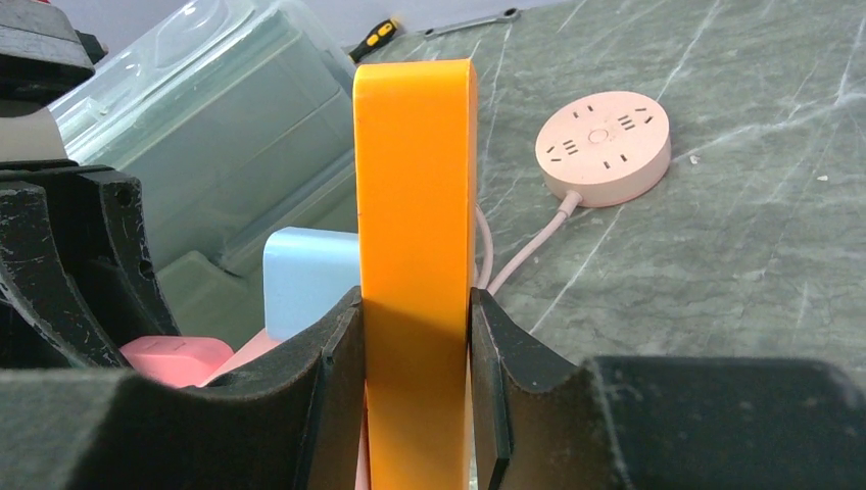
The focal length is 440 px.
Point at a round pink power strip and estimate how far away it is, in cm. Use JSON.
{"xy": [603, 143], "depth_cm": 34.0}
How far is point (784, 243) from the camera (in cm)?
27.2
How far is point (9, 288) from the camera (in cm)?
14.3
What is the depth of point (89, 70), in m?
0.158
